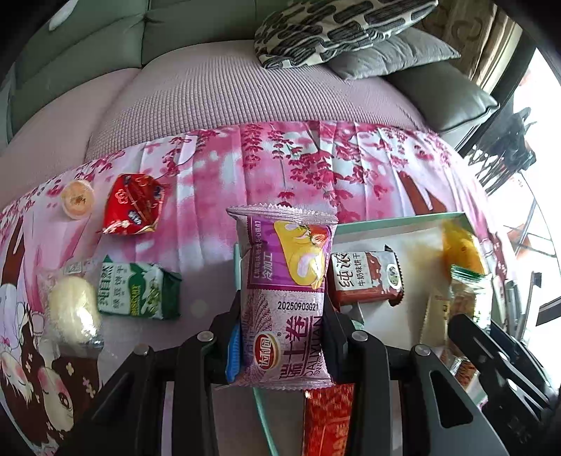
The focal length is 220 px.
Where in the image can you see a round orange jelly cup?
(77, 199)

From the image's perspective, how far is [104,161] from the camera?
0.683 ft

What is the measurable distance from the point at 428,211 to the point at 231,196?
0.818ft

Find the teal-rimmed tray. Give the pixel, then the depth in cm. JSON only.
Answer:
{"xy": [392, 221], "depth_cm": 18.4}

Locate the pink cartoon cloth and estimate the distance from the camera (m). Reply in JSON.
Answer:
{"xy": [210, 196], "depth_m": 0.199}

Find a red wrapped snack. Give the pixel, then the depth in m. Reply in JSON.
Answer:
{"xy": [135, 205], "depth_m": 0.149}

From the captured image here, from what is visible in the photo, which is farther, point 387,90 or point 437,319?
point 387,90

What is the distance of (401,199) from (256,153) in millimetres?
184

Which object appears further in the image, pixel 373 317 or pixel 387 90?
pixel 387 90

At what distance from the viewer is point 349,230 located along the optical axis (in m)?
0.18

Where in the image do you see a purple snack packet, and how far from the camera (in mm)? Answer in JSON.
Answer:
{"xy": [286, 294], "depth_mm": 91}

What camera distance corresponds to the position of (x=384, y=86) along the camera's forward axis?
1.247 feet

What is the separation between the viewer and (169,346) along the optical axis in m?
0.14

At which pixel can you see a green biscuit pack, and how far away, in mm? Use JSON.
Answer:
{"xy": [139, 291], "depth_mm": 129}

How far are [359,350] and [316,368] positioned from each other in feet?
0.09

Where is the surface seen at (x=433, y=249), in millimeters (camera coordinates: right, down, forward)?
(180, 10, 207)

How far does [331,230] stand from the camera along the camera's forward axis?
4.28 inches

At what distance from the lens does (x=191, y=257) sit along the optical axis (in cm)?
17.2

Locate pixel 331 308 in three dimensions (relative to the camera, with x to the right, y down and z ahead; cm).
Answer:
(2.5, 3.2, 9.8)

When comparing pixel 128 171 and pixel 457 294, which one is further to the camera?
pixel 128 171

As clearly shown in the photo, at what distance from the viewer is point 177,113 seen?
0.850 feet

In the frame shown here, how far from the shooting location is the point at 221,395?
128 mm

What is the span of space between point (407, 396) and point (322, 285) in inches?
2.47
